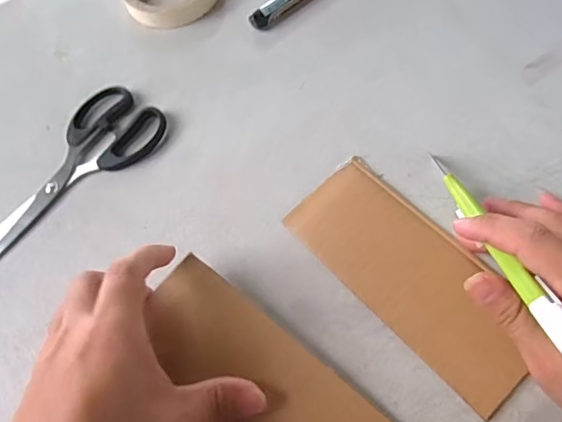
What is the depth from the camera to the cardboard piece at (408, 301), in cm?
31.7
